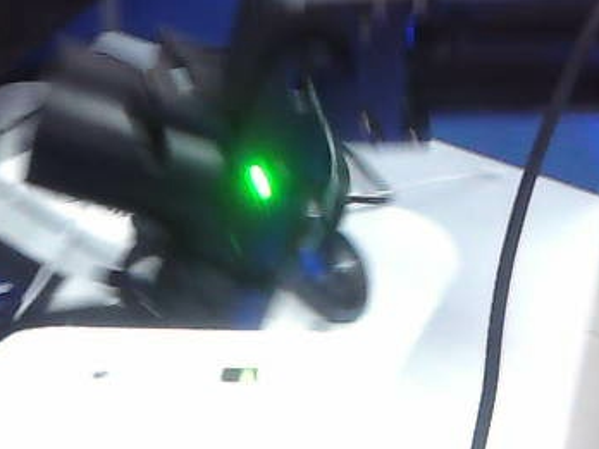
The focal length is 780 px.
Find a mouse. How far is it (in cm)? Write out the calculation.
Location: (336, 293)
Edge pixels: (306, 301), (362, 262)
Size in the image = sqrt((362 - 306)^2 + (301 - 262)^2) = 68 px
True size ≈ 5.2 cm
Depth = focal length * true size / size in the image = 780 * 5.2 / 68 = 59.6 cm
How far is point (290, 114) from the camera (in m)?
0.270
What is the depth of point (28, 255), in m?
0.589
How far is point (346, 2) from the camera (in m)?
0.249
